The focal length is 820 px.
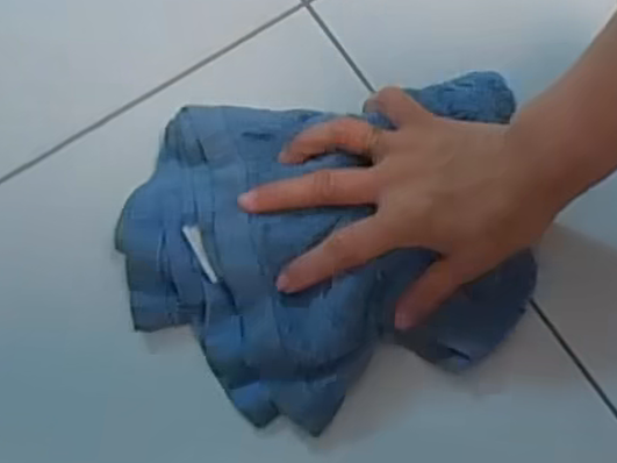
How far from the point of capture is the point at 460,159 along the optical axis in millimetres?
417

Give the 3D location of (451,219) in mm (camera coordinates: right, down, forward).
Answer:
(72, -6, 409)

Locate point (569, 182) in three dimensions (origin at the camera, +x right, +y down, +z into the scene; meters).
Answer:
(0.126, -0.024, 0.391)

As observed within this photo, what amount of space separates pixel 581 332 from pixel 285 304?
0.170m

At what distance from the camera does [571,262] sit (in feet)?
1.514

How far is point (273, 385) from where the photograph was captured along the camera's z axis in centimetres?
43.7

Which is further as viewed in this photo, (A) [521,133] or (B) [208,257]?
(B) [208,257]

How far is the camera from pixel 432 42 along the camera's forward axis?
1.673ft

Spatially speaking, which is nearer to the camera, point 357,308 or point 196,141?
point 357,308

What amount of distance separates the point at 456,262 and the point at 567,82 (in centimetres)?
10.5

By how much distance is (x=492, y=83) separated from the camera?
0.470m

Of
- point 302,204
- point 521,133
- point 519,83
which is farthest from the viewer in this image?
point 519,83

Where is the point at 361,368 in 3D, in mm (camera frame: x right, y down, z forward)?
(29, 73, 438)

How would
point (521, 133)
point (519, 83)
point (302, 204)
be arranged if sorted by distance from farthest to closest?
point (519, 83) → point (302, 204) → point (521, 133)

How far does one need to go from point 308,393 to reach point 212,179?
12.9 centimetres

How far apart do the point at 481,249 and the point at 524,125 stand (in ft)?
0.217

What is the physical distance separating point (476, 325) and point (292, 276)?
0.104 meters

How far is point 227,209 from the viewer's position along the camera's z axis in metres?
0.450

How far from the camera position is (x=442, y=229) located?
412 mm

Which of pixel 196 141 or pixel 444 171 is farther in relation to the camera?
pixel 196 141

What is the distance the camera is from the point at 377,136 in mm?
432

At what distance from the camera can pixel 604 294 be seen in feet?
1.502

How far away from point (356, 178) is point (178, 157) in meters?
0.111
